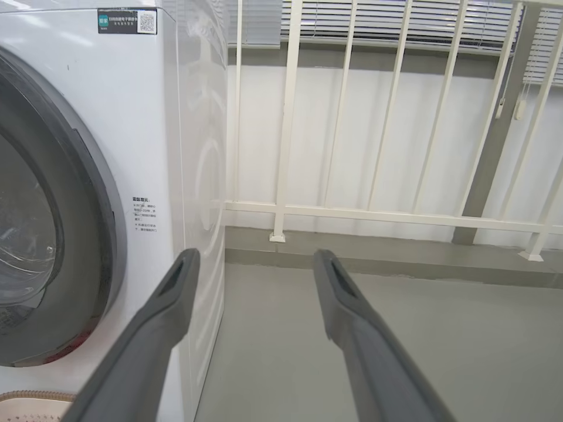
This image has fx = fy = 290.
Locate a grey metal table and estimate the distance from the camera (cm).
I can't tell, because I don't see any grey metal table.

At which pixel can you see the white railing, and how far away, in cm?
(400, 217), 123.0 centimetres

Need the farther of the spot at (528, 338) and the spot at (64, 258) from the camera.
The spot at (528, 338)

